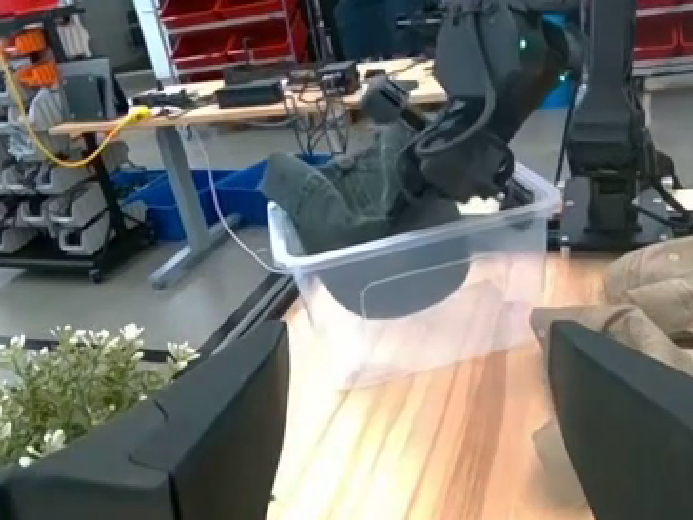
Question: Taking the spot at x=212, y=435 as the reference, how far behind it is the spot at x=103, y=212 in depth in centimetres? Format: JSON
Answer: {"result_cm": 327.9}

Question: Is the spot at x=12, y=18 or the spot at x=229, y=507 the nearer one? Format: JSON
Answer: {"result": "spot at x=229, y=507"}

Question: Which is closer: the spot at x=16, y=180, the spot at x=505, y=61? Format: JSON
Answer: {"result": "spot at x=505, y=61"}

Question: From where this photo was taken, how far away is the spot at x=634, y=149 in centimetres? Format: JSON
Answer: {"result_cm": 65.0}

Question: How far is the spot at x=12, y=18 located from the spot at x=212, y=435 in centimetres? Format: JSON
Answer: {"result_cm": 336.9}

